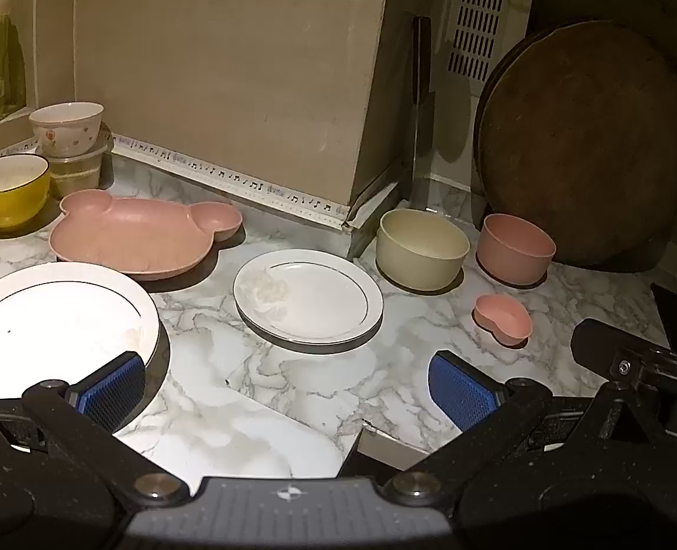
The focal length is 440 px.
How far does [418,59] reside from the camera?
1.682 ft

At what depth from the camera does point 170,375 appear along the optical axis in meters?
0.36

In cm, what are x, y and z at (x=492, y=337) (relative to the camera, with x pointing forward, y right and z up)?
(48.0, 17.6, -7.2)

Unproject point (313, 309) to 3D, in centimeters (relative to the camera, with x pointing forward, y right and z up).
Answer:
(46.0, -2.6, -3.6)

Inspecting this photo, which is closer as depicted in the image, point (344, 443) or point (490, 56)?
point (344, 443)

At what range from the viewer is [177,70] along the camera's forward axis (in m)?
0.50

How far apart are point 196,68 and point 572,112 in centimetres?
50.4

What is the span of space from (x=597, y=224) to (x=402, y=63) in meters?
0.39

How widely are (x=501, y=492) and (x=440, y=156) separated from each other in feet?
2.19

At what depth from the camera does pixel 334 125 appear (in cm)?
46.2

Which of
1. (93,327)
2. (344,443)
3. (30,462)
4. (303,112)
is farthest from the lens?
(303,112)

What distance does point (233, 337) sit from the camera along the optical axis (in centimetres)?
41.0

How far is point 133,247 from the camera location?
1.599 ft

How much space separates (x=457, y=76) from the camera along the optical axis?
601 millimetres

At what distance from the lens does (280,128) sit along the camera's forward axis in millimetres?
487

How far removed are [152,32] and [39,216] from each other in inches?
11.71

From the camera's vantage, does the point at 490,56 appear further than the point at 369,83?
Yes

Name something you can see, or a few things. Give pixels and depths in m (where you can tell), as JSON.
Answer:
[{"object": "small pink heart dish", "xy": [503, 318], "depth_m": 0.495}, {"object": "large white plate", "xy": [52, 323], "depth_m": 0.367}, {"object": "yellow bowl", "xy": [6, 189]}, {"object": "pink bowl", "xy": [517, 246]}, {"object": "cream bowl", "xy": [422, 249]}, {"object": "pink bear-shaped plate", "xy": [143, 235], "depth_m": 0.511}]
